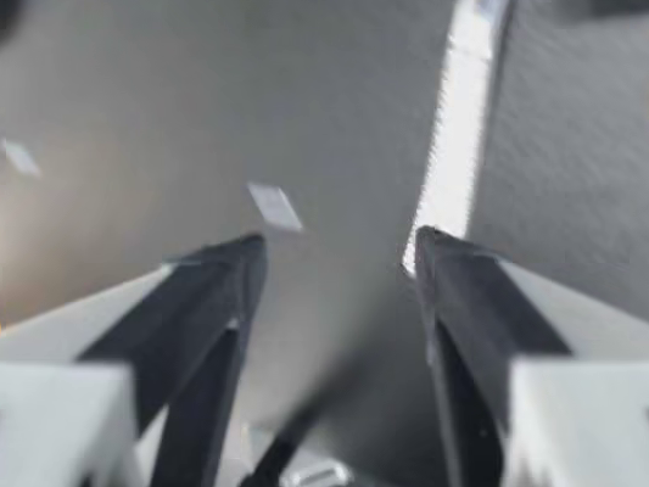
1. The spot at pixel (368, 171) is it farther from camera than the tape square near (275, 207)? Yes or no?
no
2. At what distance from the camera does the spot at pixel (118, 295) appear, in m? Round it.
Close to 0.09 m.
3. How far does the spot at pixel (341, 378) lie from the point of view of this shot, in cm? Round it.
I'd estimate 33 cm.
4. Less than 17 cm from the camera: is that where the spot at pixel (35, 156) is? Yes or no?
no
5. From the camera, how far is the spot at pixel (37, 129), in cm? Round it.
Approximately 34 cm.
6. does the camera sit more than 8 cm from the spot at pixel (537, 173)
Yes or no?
yes
